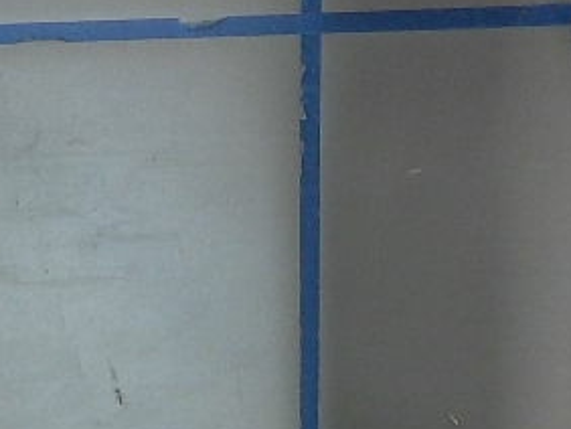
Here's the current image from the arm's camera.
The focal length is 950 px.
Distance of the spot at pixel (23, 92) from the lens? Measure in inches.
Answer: ~18.3 inches
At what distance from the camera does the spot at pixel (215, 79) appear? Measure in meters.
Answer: ~0.467 meters
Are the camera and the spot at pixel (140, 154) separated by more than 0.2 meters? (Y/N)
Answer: Y
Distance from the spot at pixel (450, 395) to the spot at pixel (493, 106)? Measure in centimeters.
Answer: ~15.1 centimeters
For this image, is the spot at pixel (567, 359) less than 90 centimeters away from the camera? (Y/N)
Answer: Y
